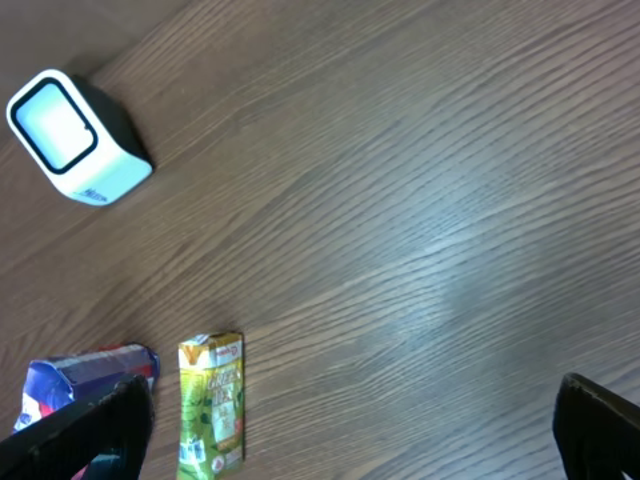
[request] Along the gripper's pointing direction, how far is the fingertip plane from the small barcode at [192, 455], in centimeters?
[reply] approx. 20.1 cm
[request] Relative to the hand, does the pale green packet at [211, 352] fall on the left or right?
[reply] left
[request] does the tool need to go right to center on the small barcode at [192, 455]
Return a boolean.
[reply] false
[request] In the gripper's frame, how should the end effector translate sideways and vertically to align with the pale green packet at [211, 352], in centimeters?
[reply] 13.3 cm to the left, then 19.5 cm down
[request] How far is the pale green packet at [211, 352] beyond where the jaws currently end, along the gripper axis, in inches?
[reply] approx. 9.9 in
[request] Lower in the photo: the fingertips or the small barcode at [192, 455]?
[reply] the small barcode at [192, 455]
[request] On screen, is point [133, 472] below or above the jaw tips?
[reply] below
